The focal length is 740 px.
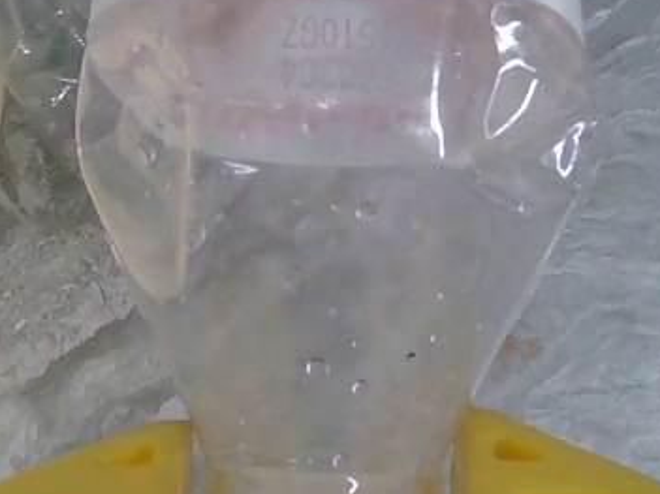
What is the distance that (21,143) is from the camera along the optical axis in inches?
8.17

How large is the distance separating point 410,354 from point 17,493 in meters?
0.04

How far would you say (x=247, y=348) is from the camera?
0.08m

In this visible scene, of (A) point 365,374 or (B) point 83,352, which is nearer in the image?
(A) point 365,374

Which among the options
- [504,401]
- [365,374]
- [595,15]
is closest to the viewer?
[365,374]

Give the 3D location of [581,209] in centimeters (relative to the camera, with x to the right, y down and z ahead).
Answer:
(6.9, -1.1, 20.4)

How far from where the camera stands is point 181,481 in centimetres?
7.5

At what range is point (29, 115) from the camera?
0.21 meters

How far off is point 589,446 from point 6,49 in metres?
0.17

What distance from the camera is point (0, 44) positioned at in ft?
0.58

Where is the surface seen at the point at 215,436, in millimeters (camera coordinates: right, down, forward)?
(-12, 20, 80)

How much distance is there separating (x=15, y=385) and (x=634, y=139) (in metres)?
0.18

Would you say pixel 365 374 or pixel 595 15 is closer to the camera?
pixel 365 374

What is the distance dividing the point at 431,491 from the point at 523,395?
11.9 cm

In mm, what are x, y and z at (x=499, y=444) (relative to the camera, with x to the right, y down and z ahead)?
(18, 21, 83)

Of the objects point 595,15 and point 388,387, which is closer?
point 388,387

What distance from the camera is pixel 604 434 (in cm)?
18.5

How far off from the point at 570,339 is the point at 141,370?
10.9 centimetres

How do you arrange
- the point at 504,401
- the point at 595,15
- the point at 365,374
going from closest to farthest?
1. the point at 365,374
2. the point at 504,401
3. the point at 595,15

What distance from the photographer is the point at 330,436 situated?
3.00 inches

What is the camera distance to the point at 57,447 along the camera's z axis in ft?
0.60

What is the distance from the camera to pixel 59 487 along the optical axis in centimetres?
7.3

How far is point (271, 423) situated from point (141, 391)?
0.390 feet
